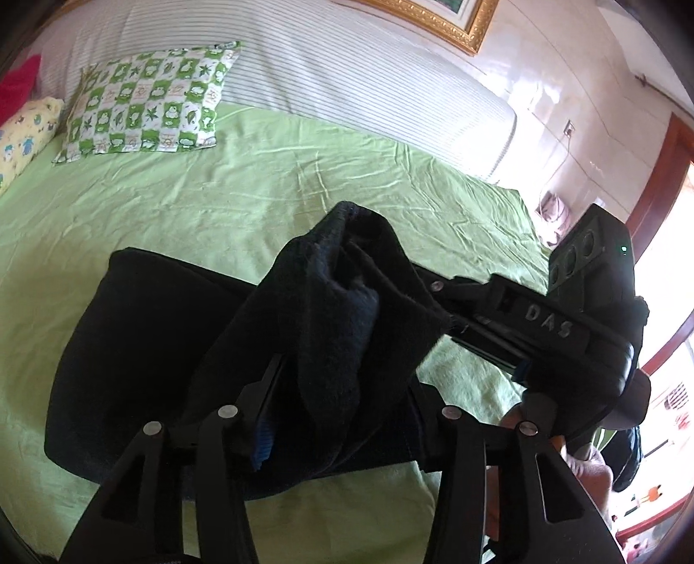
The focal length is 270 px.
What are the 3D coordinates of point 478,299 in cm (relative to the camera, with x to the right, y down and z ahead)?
(5.3, 0.7, 9.9)

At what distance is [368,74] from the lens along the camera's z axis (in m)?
0.459

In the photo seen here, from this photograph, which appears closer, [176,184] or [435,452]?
[435,452]

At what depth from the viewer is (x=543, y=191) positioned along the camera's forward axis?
3.783 feet

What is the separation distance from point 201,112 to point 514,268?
23.71 inches

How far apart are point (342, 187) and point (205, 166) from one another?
0.225m

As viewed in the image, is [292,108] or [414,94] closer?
[292,108]

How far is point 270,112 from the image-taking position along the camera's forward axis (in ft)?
1.440

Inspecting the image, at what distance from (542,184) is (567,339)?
155.1 cm

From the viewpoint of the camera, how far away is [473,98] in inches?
22.75

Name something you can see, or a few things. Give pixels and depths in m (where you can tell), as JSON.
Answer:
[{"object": "green checked pillow", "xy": [146, 104]}, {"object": "striped headboard cushion", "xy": [347, 65], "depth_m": 0.432}, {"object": "green bed sheet", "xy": [242, 181], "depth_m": 0.360}]

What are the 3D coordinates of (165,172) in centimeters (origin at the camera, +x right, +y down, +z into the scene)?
(-27.0, -16.7, 31.0)

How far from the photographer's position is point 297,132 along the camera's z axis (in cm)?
46.2

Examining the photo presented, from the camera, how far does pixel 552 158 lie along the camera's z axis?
3.248 feet

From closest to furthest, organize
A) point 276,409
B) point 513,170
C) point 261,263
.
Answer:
point 276,409
point 261,263
point 513,170

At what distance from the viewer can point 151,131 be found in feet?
1.012

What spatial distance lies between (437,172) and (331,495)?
62.6 cm

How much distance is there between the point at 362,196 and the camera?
40.6cm
